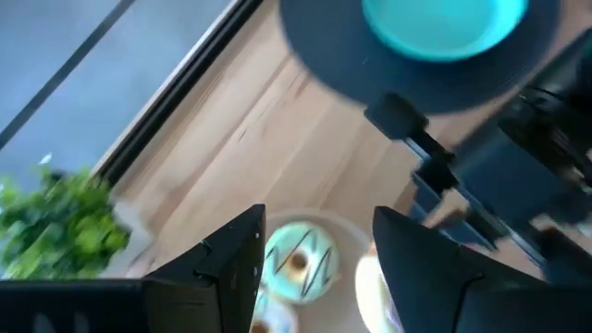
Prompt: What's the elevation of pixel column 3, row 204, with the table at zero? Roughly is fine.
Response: 15 cm

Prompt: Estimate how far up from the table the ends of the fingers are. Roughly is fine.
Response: 26 cm

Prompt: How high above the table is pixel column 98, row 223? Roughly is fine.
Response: 11 cm

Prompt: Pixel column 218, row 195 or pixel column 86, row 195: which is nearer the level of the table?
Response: Pixel column 218, row 195

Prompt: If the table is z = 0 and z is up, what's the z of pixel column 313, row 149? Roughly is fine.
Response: 0 cm

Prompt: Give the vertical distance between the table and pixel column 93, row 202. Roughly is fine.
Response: 10 cm

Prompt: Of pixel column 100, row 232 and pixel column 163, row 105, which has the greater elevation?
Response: Pixel column 100, row 232

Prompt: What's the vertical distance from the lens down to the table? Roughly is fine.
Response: 37 cm

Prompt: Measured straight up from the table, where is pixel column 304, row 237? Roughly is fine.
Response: 4 cm

